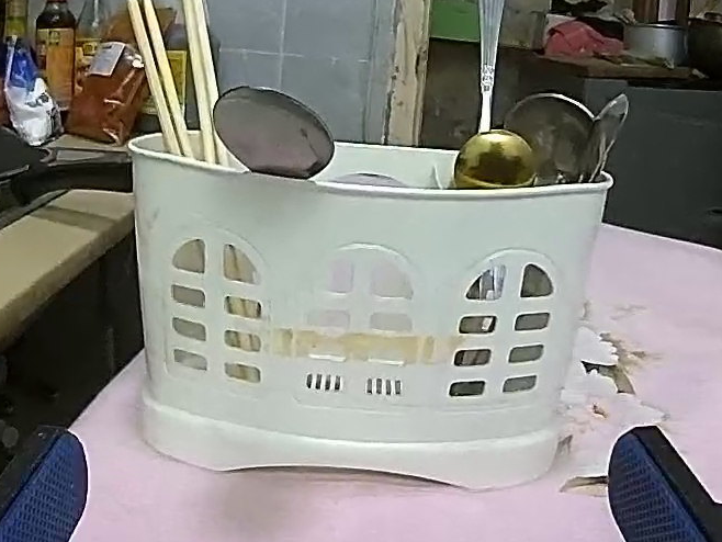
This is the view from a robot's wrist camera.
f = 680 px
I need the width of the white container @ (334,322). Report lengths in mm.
About 172 millimeters.
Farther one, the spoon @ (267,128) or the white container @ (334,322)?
The white container.
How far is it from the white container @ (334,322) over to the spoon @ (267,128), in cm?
About 7.8 centimeters.
